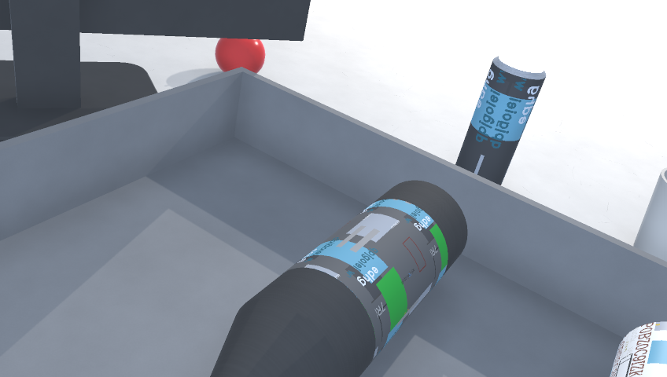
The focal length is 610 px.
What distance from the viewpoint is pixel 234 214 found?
51.1 cm

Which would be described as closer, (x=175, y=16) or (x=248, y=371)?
(x=248, y=371)

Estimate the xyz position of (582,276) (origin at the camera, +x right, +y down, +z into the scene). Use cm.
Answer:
(19.6, 6.9, 47.8)

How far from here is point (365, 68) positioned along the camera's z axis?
34.68 inches

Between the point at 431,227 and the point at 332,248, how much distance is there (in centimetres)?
8.4

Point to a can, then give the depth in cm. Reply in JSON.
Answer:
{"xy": [501, 116], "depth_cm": 59.5}

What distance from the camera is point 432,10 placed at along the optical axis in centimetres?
125.0

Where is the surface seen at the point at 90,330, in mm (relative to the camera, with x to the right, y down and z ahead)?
(-151, 88, 378)

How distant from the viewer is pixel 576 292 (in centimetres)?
48.6

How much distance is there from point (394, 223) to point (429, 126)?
36.6cm

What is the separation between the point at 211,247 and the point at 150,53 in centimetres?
39.3

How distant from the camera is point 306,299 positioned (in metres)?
0.330

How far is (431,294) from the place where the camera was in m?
0.475

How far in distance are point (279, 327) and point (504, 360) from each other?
0.194 meters

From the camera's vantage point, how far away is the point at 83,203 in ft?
1.581

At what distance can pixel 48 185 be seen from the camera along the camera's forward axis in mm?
443

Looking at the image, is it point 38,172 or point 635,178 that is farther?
point 635,178

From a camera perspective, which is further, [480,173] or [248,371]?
[480,173]
